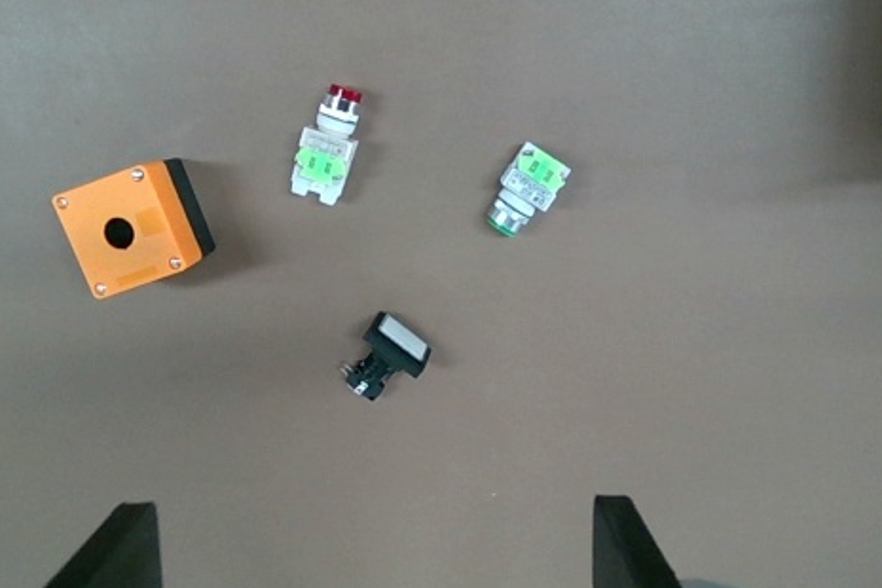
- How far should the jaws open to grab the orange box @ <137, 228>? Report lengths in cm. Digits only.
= 8.8
